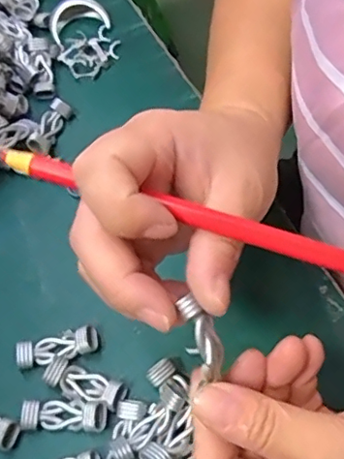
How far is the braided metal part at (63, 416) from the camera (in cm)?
28.6
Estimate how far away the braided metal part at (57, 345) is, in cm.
30.7
